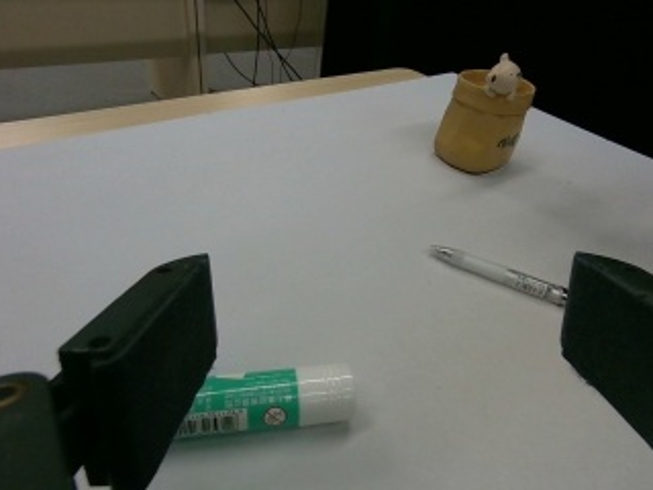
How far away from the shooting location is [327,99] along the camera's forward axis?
0.532 metres

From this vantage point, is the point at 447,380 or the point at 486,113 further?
the point at 486,113

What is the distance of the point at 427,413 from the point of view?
21.6 centimetres

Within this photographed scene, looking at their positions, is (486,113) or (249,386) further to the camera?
(486,113)

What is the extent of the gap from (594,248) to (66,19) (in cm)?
159.7

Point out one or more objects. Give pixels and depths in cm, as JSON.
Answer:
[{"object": "green-and-white glue stick", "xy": [270, 401], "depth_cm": 19.0}]

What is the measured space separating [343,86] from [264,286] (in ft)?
1.392

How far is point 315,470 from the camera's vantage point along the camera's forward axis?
0.623 feet

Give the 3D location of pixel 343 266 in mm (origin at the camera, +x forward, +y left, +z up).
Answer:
(296, -12, -14)

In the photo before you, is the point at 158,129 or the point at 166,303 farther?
the point at 158,129

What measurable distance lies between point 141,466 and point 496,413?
19.6 centimetres

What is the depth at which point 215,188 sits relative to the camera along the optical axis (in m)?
0.354

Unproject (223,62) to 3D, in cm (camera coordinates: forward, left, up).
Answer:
(229.7, 52.2, 93.4)

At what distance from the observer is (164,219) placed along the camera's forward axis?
0.316 m

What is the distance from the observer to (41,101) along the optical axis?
76.01 inches

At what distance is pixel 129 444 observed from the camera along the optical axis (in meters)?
0.065

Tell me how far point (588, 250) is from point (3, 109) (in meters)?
2.183

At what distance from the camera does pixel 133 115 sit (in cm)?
48.1
